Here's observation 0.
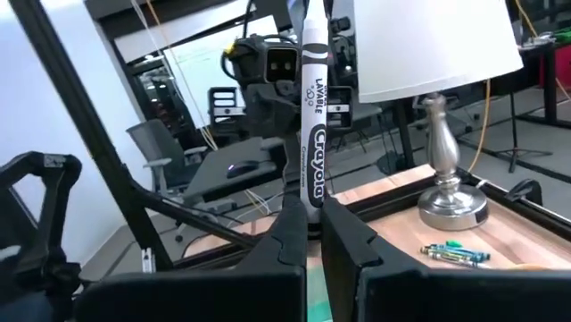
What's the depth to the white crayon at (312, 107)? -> It's about 9.7 centimetres away.
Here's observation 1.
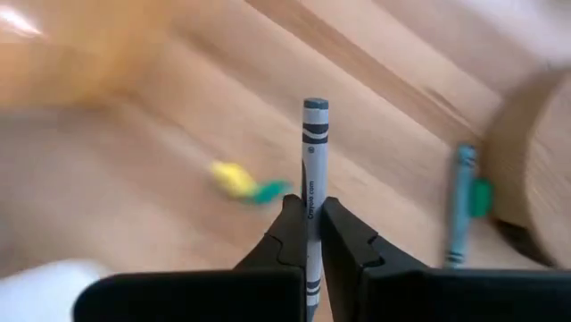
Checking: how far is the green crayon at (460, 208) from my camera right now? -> Looks like 18.3 centimetres.
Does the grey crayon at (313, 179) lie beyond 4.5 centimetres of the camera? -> Yes.
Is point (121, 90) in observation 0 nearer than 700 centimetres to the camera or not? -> Yes.
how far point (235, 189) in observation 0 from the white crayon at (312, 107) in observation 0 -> approx 99.6 centimetres
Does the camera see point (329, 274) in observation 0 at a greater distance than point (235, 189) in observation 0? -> No.
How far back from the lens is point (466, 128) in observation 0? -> I'd say 306.5 centimetres.
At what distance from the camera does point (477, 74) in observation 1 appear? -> The camera is 18.5 centimetres from point (477, 74) in observation 1.
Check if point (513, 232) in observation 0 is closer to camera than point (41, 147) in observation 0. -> Yes.
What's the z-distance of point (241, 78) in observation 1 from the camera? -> I'd estimate 18.2 centimetres.
